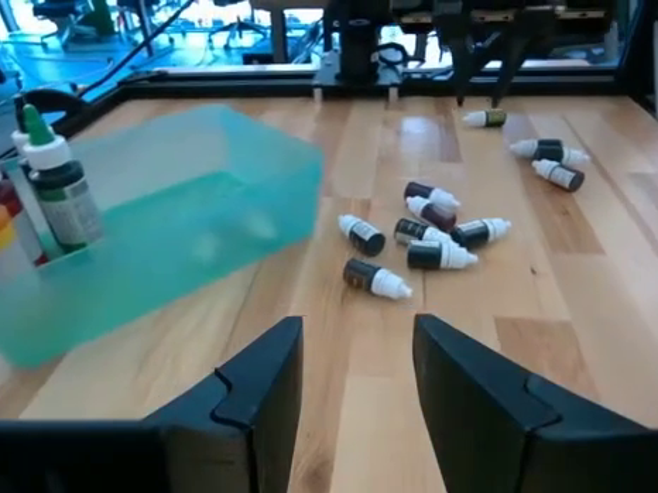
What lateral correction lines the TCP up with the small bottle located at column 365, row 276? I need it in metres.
0.020 to the right
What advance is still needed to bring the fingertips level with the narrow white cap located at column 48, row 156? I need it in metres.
0.216
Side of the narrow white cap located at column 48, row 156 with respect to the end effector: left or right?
left
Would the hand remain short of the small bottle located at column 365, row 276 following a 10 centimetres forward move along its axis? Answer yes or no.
yes
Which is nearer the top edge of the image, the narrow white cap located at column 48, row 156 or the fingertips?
the narrow white cap located at column 48, row 156
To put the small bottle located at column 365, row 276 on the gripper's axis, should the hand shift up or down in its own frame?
down
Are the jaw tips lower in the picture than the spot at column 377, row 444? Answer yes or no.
no
